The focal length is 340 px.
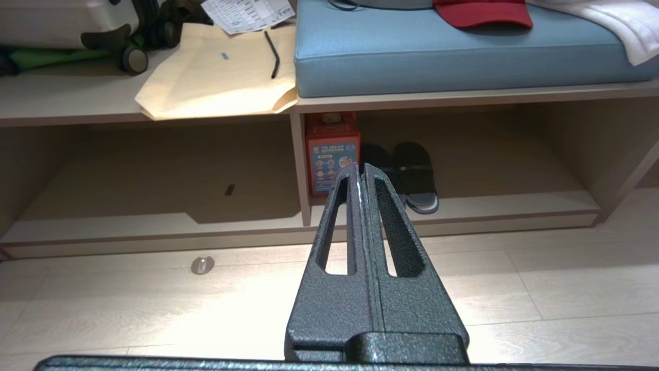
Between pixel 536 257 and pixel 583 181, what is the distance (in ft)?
0.912

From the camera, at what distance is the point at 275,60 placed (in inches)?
29.54

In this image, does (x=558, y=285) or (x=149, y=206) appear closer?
(x=558, y=285)

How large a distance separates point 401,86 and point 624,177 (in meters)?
0.643

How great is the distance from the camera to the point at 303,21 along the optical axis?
682 mm

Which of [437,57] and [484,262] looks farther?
[484,262]

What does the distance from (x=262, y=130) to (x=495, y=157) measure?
2.540ft

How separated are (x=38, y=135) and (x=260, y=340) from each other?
0.899 m

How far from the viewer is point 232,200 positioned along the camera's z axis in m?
0.942

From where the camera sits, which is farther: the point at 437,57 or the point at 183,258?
the point at 183,258

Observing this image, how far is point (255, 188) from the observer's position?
97.3 centimetres

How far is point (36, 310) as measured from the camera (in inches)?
31.11

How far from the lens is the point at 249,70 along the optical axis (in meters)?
0.712

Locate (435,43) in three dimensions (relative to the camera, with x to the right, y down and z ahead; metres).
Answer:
(0.189, -0.262, 0.608)

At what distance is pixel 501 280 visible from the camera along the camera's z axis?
2.730 feet

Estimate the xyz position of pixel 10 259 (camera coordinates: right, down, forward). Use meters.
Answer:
(-0.870, 0.196, 0.894)

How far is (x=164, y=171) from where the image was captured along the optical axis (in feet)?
3.385

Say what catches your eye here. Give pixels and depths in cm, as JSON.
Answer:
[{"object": "shoe shelf", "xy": [489, 205], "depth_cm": 91.3}]
